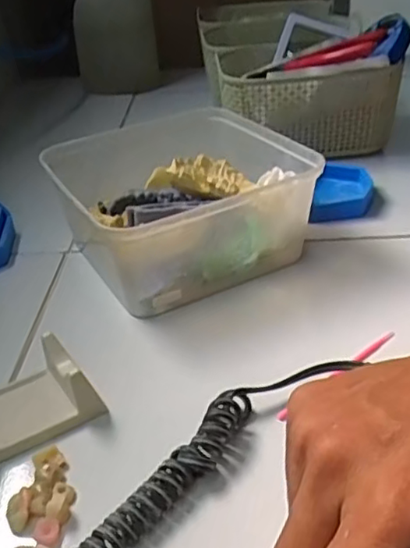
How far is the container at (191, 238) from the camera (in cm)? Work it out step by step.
Edges: (77, 247), (322, 157)
Real size ≈ 19.6 cm
Apparent size = √((322 - 77)² + (247 - 157)²) = 261 px
Focal length ≈ 610 px
Depth = focal length × real size / apparent size = 610 × 19.6 / 261 = 45.8 cm
